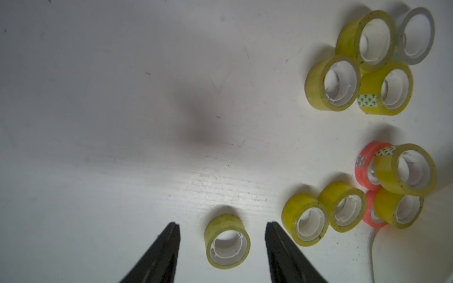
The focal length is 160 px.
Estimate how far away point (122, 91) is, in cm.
12.1
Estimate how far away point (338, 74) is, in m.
0.153
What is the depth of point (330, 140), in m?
0.170
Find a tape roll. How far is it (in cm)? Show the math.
Pixel: (309, 207)
Endpoints: (290, 198), (320, 238)
Span in pixels = sqrt((320 - 290)^2 + (238 - 198)^2) = 50 px
True span: about 5.0 cm
Distance = focal length * true span / span in pixels = 160 * 5.0 / 50 = 16.0 cm
